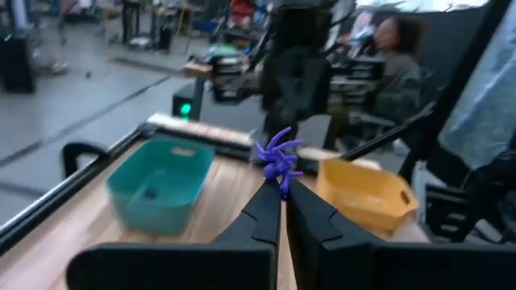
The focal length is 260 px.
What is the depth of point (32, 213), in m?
0.410
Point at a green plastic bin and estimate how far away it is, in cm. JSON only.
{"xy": [155, 184], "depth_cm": 54.7}
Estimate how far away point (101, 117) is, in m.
2.709
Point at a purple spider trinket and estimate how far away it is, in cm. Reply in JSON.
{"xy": [275, 156], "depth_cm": 11.2}
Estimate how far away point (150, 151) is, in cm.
55.5
